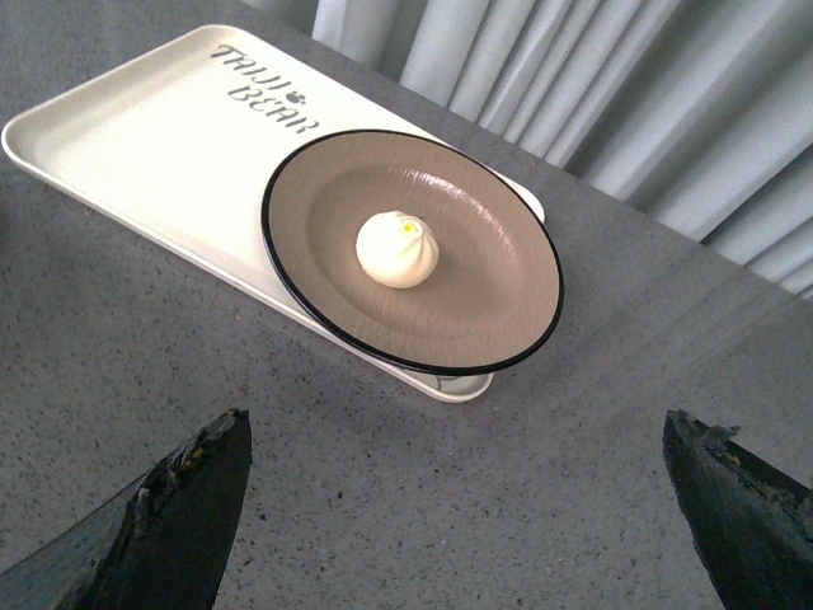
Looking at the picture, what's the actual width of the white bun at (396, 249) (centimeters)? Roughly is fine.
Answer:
Looks like 6 centimeters.
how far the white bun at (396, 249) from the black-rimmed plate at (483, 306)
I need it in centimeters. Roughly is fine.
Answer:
That's roughly 8 centimeters.
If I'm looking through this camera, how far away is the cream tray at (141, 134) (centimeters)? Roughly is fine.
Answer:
Around 40 centimeters.
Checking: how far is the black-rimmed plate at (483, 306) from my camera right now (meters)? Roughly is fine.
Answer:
Roughly 0.36 meters from the viewpoint.
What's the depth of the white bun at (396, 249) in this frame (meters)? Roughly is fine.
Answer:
It's roughly 0.33 meters from the lens.
